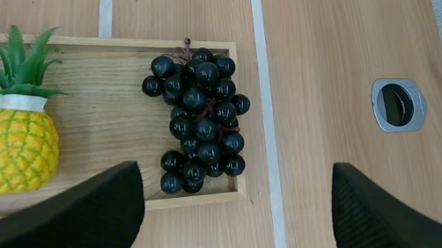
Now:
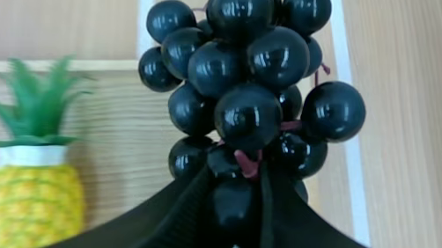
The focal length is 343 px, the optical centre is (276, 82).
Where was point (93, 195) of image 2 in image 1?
[62, 143]
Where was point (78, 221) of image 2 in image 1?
[56, 156]
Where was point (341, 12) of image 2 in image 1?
[260, 12]
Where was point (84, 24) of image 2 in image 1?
[51, 8]
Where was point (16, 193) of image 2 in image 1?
[11, 127]
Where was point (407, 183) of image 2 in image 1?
[306, 136]
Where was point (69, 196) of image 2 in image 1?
[50, 135]
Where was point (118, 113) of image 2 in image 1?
[83, 80]
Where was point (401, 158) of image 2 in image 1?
[302, 118]
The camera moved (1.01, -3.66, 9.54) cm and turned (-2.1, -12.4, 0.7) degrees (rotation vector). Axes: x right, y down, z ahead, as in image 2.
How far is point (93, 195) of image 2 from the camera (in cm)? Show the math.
Same point in image 1: (62, 143)
Lens distortion: small
Without the rotation = (62, 143) rotated by (2.1, 12.4, -0.7) degrees = (156, 127)
Disparity in y = 127 - 195 = -68 px
Pixels from centre = 127 - 82 = 45 px
Depth = (focal length × move down - pixels from centre × move ahead) / disparity = (343 × (-3.66) - 45 × 9.54) / (-68) = (-1255.38 - 429.3) / (-68) = -1684.68 / (-68) = 24.8 cm
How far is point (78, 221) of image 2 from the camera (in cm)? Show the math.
Same point in image 1: (56, 156)
Lens distortion: small
Without the rotation = (56, 156) rotated by (2.1, 12.4, -0.7) degrees = (151, 138)
Disparity in y = 138 - 221 = -83 px
Pixels from centre = 138 - 82 = 56 px
Depth = (focal length × move down - pixels from centre × move ahead) / disparity = (343 × (-3.66) - 56 × 9.54) / (-83) = (-1255.38 - 534.24) / (-83) = -1789.62 / (-83) = 21.6 cm
